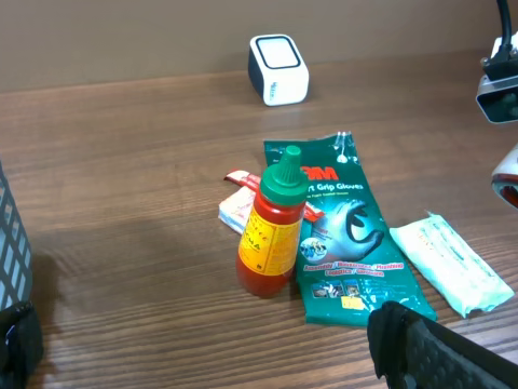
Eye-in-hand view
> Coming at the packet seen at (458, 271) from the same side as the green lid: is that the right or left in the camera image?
left
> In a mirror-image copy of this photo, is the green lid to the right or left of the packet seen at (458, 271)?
right
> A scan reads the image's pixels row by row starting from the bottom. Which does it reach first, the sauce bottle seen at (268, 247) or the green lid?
the sauce bottle
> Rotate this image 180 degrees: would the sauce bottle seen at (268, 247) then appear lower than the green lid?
no
